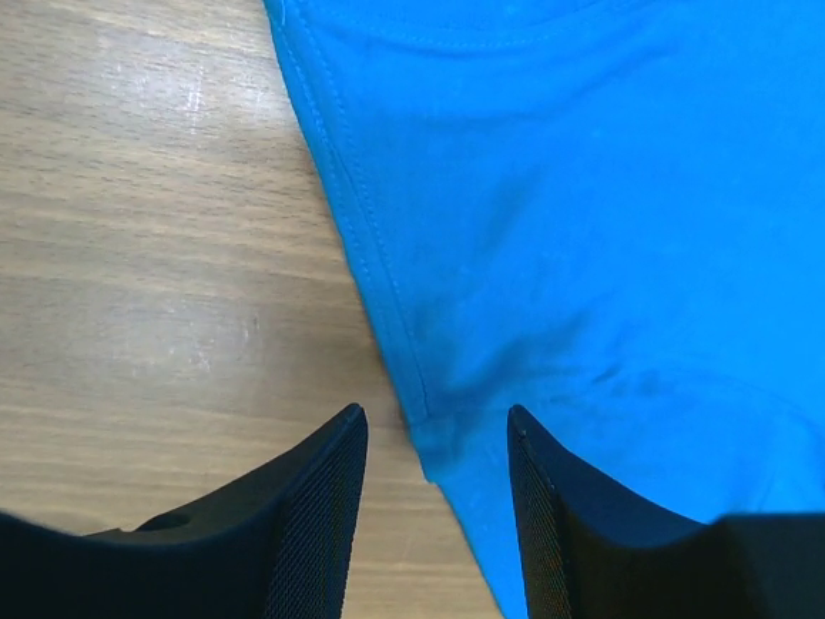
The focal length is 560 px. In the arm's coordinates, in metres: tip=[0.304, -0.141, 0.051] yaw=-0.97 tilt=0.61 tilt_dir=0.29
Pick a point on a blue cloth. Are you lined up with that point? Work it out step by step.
Blue cloth: pixel (621, 214)
Going straight down, the gripper lands at: (415, 377)
Offset right in the picture ≈ 0.067 m
Offset up in the picture ≈ 0.051 m
Picture right, in the arm's axes = (cos(yaw), sin(yaw)) = (cos(-0.97), sin(-0.97)) = (0.565, -0.825)
Picture up, in the arm's axes = (-sin(yaw), cos(yaw)) = (0.825, 0.565)
Move = offset right * picture right + offset up * picture up = 0.067 * (0.565, -0.825) + 0.051 * (0.825, 0.565) = (0.080, -0.026) m
Goal = tip + move = (0.304, -0.141) + (0.080, -0.026) = (0.384, -0.167) m
Length of the move = sqrt(0.080^2 + (-0.026)^2) = 0.084 m
Lined up (within 0.02 m)? 0.084 >= 0.02, so no
